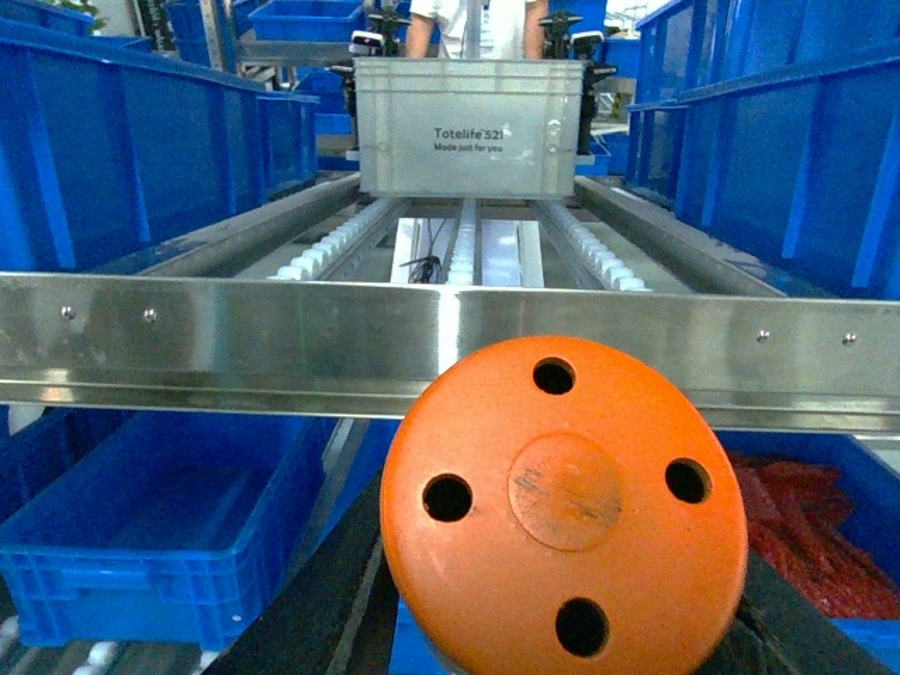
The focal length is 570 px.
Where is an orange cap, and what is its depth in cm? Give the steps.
Location: (563, 499)
Opposite edges: (381, 506), (741, 506)
Span in the image = 741 - 381 = 360 px
Real span ≈ 4.3 cm
Depth = focal length × real span / span in the image = 570 × 4.3 / 360 = 6.8 cm
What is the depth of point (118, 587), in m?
0.664
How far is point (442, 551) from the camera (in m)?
0.065
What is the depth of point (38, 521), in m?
0.749
